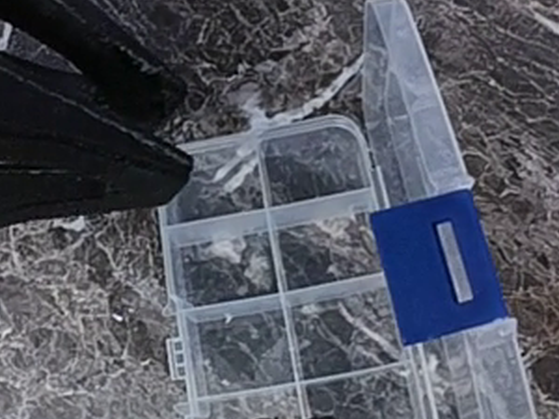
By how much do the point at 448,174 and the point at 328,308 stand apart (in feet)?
0.278

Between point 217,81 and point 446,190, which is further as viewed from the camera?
point 217,81

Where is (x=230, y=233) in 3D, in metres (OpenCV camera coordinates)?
(-0.016, 0.008, 0.202)

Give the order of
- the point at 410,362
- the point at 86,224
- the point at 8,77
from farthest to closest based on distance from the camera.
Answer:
the point at 86,224
the point at 410,362
the point at 8,77

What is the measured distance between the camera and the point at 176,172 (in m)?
0.134

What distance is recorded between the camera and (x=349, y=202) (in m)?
0.201

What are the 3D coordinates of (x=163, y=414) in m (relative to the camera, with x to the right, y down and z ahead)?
(-0.035, 0.063, 0.186)

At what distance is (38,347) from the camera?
196 millimetres

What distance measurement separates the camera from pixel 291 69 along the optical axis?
0.218m

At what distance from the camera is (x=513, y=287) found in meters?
0.187

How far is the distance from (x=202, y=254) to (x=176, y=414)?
0.167 feet

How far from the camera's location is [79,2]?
12.2 centimetres

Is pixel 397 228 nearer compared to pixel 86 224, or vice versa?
pixel 397 228

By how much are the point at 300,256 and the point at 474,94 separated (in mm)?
81

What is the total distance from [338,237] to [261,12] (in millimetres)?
90

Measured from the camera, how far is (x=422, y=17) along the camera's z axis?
0.719 ft

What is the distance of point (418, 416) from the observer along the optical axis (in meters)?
0.178

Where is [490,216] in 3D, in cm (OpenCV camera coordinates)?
(6.7, 0.3, 19.5)

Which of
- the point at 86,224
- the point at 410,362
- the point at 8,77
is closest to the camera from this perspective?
the point at 8,77

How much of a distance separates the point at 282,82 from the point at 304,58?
0.040 feet

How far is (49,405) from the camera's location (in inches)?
7.46

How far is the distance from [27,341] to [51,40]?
112 mm
